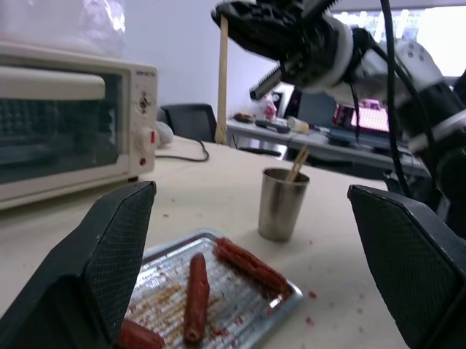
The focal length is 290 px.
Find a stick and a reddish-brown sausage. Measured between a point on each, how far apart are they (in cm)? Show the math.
Stick: pixel (220, 132), depth ≈ 26.8 cm
Reddish-brown sausage: pixel (198, 283), depth ≈ 25.4 cm
Offset in the image plane ≈ 13.8 cm
Depth offset = 26.8 − 25.4 = 1.4 cm
Total distance = √(offset in the image plane² + depth offset²) = √(13.8² + 1.4²) = 13.9 cm
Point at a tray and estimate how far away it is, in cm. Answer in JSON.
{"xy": [243, 313], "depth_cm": 24.5}
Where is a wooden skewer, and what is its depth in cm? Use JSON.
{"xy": [303, 154], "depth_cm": 38.9}
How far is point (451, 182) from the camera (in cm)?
27.8
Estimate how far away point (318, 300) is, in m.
0.27
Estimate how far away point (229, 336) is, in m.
0.22
